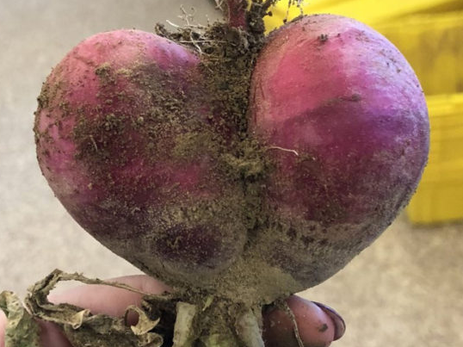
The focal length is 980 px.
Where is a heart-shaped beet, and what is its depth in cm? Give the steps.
Pixel: (187, 153)
Opposite edges: (39, 157), (424, 150)
Span in pixels = √((424 - 39)² + (157 - 150)²) = 385 px
Physical span ≈ 11.1 cm
Depth = focal length × physical span / span in pixels = 980 × 11.1 / 385 = 28.3 cm
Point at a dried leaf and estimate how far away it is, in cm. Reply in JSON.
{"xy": [95, 325], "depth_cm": 30.5}
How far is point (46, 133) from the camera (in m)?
0.284
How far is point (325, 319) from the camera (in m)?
0.320
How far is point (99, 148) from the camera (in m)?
0.279
